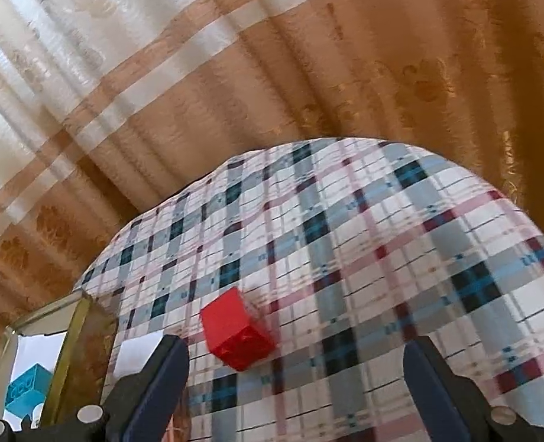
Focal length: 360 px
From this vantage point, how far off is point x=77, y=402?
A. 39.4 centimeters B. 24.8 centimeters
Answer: B. 24.8 centimeters
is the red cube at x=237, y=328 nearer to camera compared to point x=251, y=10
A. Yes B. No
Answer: A. Yes
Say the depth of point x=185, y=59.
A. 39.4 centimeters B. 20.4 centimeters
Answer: A. 39.4 centimeters
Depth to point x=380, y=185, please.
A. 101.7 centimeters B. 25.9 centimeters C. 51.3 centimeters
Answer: B. 25.9 centimeters
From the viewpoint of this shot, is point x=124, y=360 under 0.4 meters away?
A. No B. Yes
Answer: B. Yes
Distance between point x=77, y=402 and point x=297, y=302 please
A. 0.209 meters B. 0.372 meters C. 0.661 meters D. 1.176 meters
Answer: A. 0.209 meters
